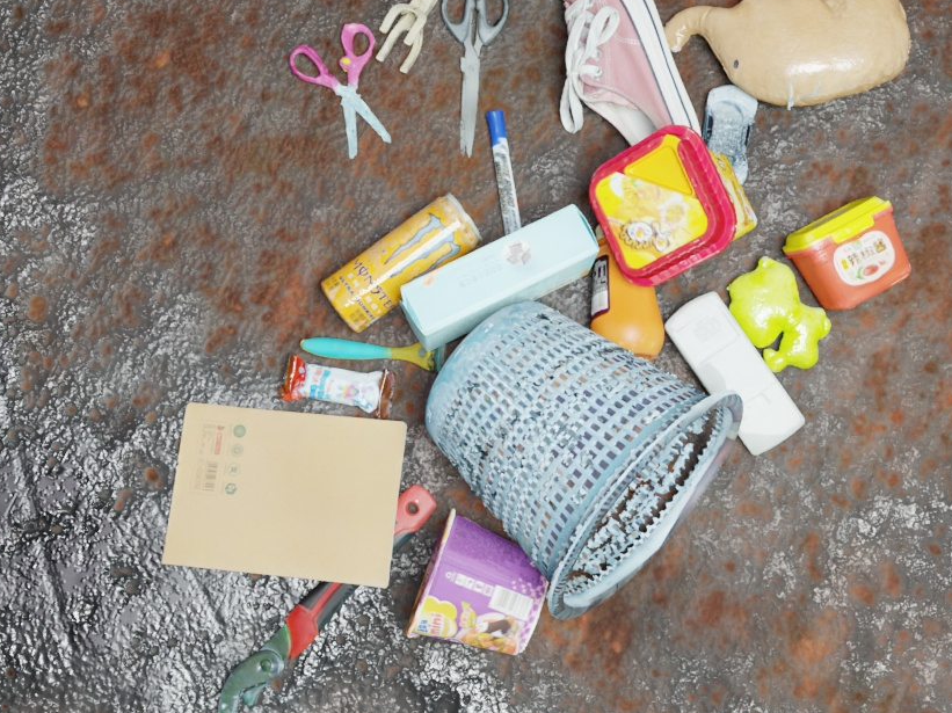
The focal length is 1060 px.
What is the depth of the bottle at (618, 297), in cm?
96.5
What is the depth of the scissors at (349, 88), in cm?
102.2
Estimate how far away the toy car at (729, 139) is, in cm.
99.8
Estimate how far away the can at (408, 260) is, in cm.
97.1
